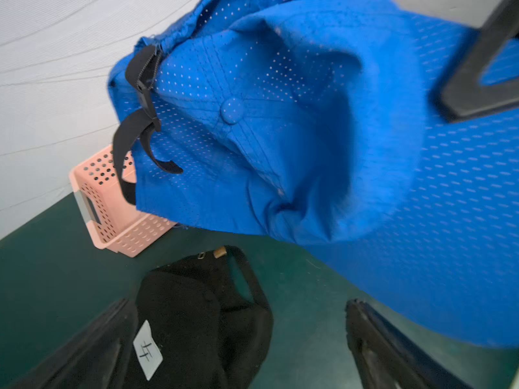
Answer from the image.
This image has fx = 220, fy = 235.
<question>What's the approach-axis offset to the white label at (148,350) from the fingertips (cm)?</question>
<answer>roughly 9.3 centimeters</answer>
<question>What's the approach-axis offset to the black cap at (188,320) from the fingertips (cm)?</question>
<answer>roughly 10.9 centimeters</answer>
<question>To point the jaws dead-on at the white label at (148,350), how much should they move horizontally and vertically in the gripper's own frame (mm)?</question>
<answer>113 millimeters left and 202 millimeters down</answer>
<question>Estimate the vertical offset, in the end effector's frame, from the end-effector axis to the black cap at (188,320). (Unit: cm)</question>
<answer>17.0 centimeters down</answer>
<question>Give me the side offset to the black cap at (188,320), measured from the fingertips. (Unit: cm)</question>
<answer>6.3 centimeters left</answer>
